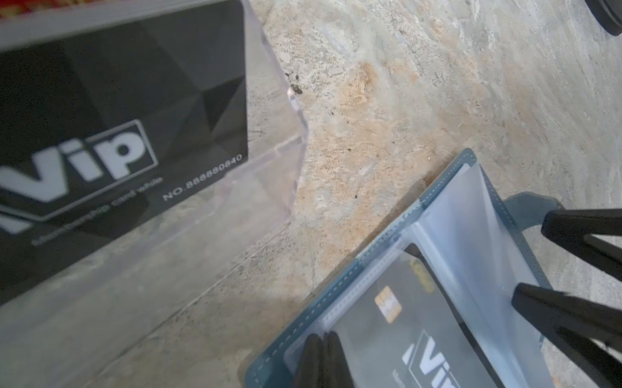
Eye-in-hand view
Can you see whether the point at 536,169 or the point at 0,351 is farther from the camera? Answer in a sentence.
Of the point at 536,169 and the point at 0,351, the more distant from the viewpoint is the point at 536,169.

Given the point at 253,275 and the point at 150,181, return the one closer to the camera. Answer in a sentence.
In the depth comparison of the point at 253,275 and the point at 150,181, the closer one is the point at 150,181.

Give the 3D distance separating the point at 379,117 and the point at 0,351. Answer in a sentence.
The distance from the point at 379,117 to the point at 0,351 is 15.3 centimeters.

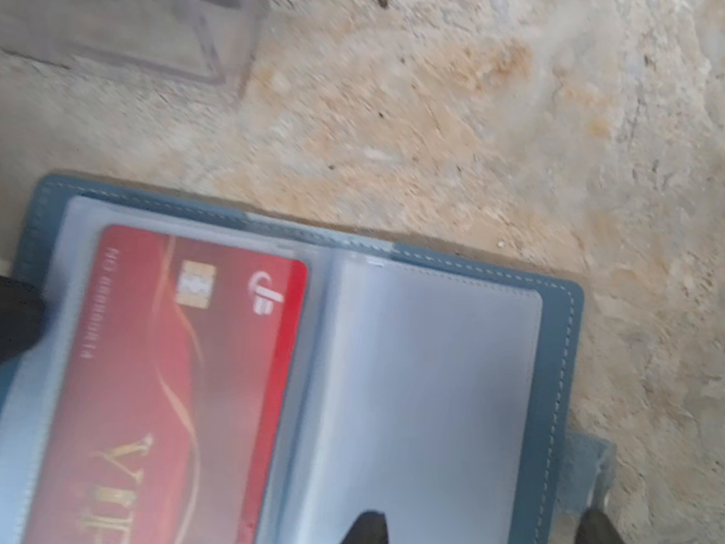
Can you see whether the point at 117,152 or the point at 499,328 is farther from the camera? Answer in a sentence.
Of the point at 117,152 and the point at 499,328, the more distant from the viewpoint is the point at 117,152.

Give the 3D distance separating the point at 117,152 and the point at 647,129. Answer in a sentence.
The distance from the point at 117,152 to the point at 647,129 is 16.2 centimeters.

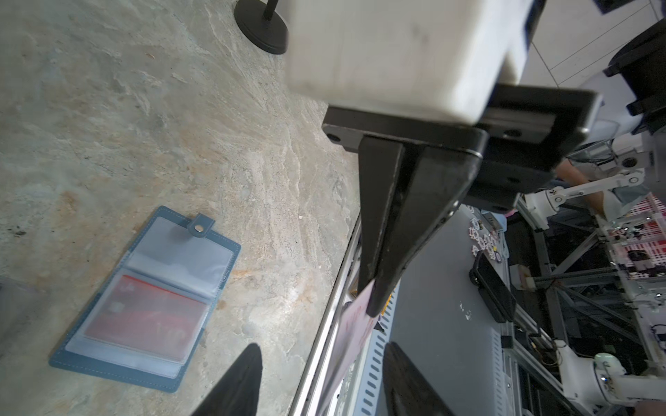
Can you see whether the point at 186,384 or the point at 219,129 is farther from the camera? Answer in a sentence.
Of the point at 186,384 and the point at 219,129, the more distant from the viewpoint is the point at 219,129.

Give the 3D distance separating the point at 219,129 and the point at 241,334. Answer in a sentence.
The distance from the point at 219,129 to the point at 241,334 is 27.8 centimeters.

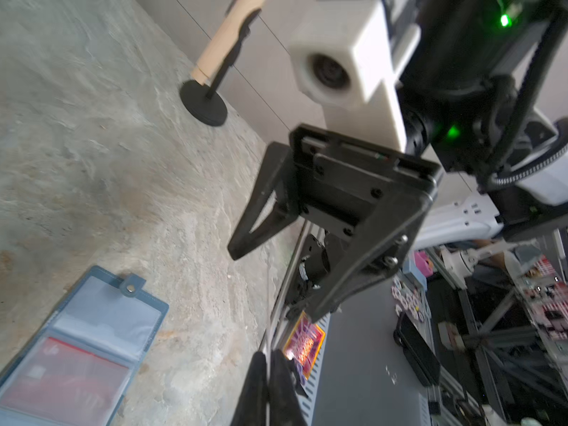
Can you see whether the point at 197,207 or the point at 31,252 is farther from the camera? Answer in a sentence.
Of the point at 197,207 and the point at 31,252, the more distant from the viewpoint is the point at 197,207.

Give the 3D distance separating the point at 207,118 and the point at 197,207. Answer in a sentence.
The distance from the point at 207,118 to the point at 197,207 is 22.1 centimeters.

